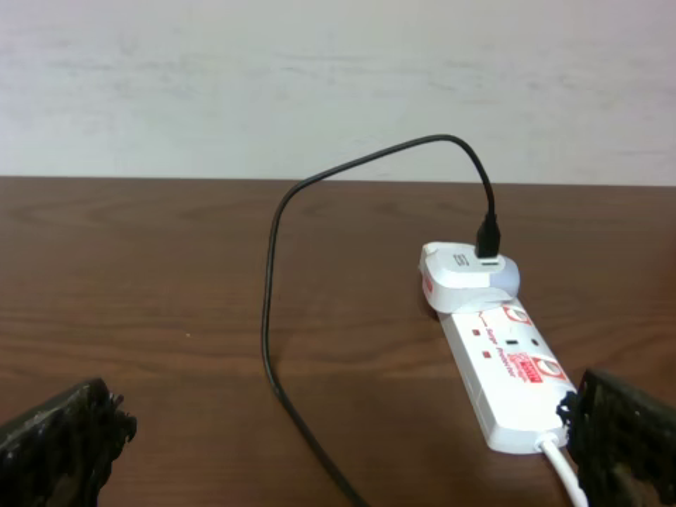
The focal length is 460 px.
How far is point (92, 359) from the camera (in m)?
0.327
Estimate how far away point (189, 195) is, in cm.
56.5
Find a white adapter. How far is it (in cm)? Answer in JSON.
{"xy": [517, 382], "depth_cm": 28.6}
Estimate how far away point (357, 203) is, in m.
0.551
